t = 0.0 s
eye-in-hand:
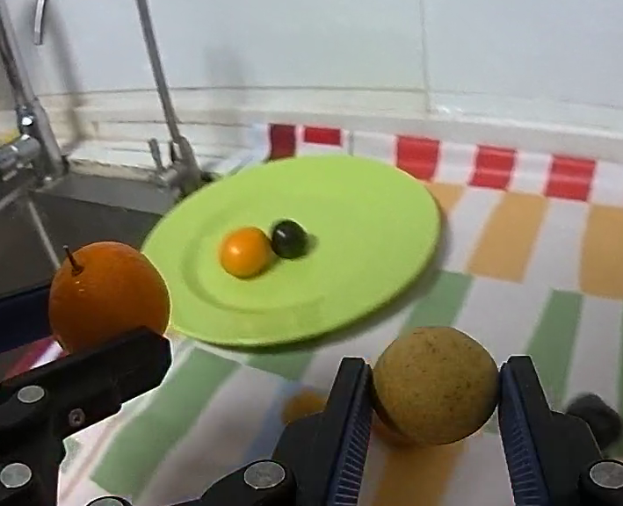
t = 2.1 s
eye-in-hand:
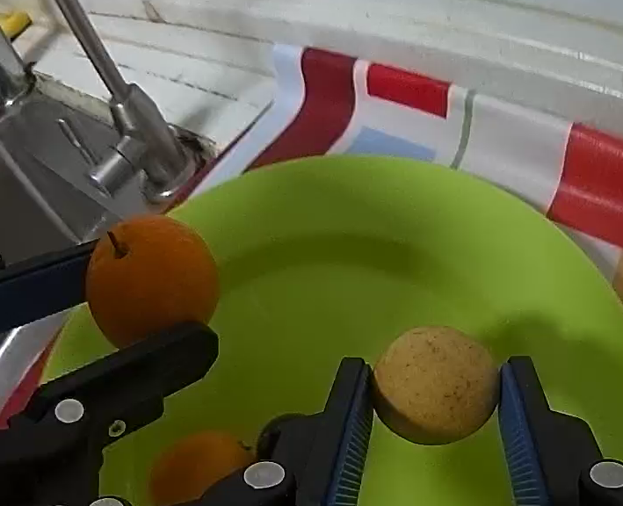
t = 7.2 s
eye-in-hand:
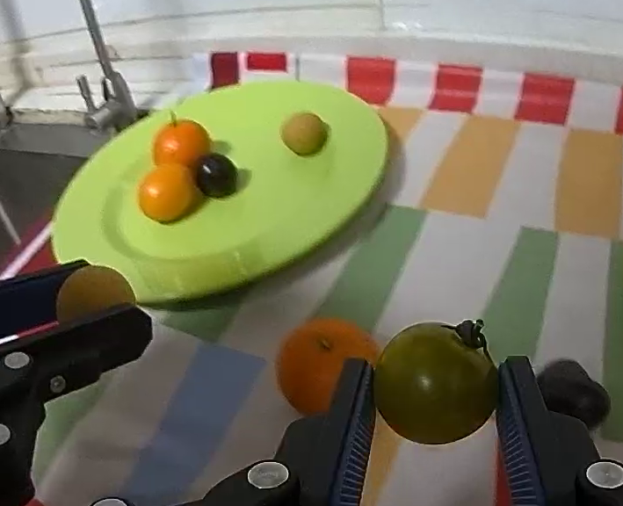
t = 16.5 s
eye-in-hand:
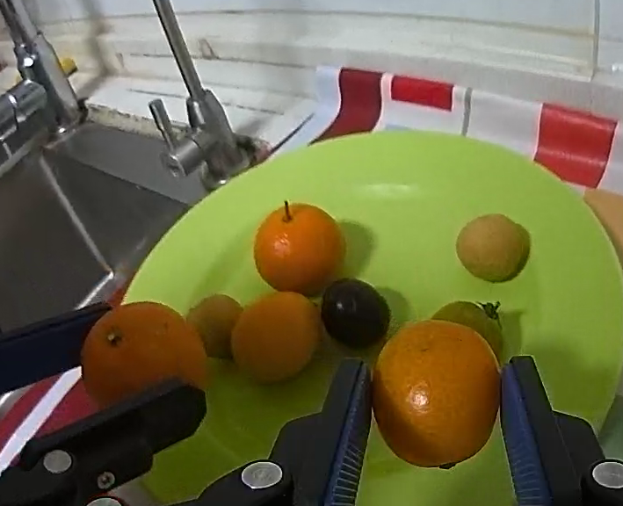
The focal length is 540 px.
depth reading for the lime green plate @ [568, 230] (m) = 0.207
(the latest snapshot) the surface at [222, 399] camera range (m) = 0.216
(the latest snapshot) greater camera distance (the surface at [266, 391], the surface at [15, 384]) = surface at [266, 391]
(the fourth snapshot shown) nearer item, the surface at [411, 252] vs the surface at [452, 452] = surface at [452, 452]
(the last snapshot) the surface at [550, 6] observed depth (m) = 0.239
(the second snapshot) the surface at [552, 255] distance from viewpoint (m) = 0.163
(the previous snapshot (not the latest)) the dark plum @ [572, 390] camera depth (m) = 0.167
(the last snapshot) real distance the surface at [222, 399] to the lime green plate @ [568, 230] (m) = 0.160
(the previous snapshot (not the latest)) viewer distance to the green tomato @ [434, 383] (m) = 0.106
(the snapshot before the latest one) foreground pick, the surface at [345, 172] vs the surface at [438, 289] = surface at [438, 289]
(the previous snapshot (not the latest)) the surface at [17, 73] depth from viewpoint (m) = 0.632
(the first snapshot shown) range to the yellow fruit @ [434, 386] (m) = 0.103
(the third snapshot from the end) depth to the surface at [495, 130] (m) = 0.207
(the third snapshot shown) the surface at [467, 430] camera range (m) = 0.108
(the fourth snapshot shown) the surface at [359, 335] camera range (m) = 0.206
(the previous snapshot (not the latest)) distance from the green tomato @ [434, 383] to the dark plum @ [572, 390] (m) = 0.091
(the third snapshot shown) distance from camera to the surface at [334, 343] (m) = 0.197
